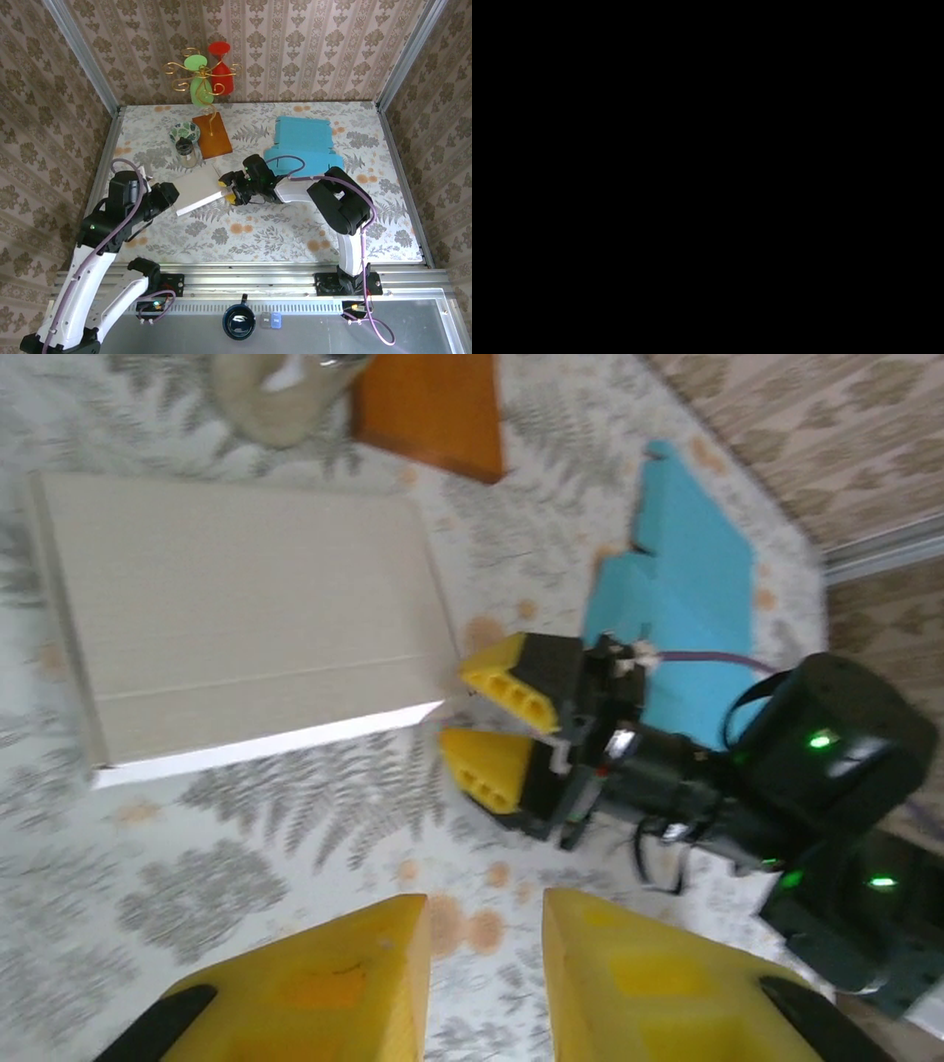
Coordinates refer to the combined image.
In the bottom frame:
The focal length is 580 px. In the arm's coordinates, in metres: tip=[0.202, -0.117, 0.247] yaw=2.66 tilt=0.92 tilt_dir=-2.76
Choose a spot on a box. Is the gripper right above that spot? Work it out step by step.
Box: at (243, 612)
Where the gripper would land: (164, 861)
Error right in the picture ≈ 0.018 m
Error up in the picture ≈ 0.118 m
Picture right, in the arm's axes = (cos(yaw), sin(yaw)) = (cos(2.66), sin(2.66)) = (-0.886, 0.463)
Picture up, in the arm's axes = (-sin(yaw), cos(yaw)) = (-0.463, -0.886)
Move = error right * picture right + error up * picture up = 0.018 * (-0.886, 0.463) + 0.118 * (-0.463, -0.886) = (-0.071, -0.096) m
Goal = tip + move = (0.202, -0.117) + (-0.071, -0.096) = (0.131, -0.213) m
Distance to move = sqrt((-0.071)^2 + (-0.096)^2) = 0.119 m
Lined up (within 0.02 m)? 0.119 >= 0.02, so no
